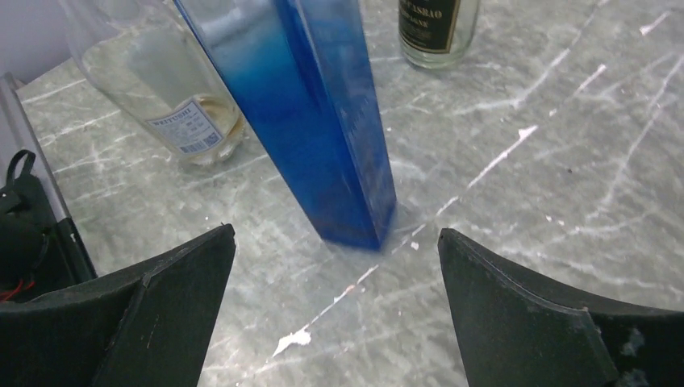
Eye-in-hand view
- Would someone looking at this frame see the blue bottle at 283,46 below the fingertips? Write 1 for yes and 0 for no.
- 0
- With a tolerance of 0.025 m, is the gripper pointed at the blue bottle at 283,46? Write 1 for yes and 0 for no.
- 0
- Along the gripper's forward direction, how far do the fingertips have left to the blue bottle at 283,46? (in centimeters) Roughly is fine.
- ~5 cm
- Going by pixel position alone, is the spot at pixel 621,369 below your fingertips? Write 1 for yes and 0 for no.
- 1
